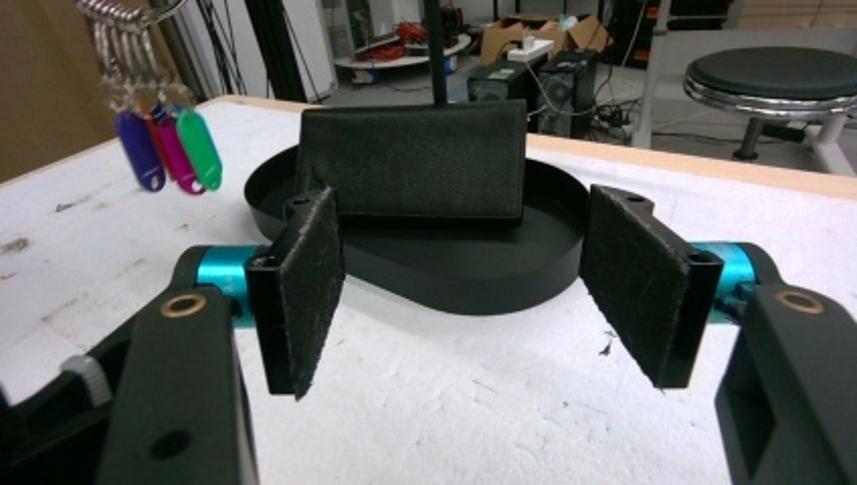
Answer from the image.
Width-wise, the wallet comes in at 8.8 cm.
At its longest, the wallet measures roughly 18.4 cm.
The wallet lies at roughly 33.8 cm from the camera.
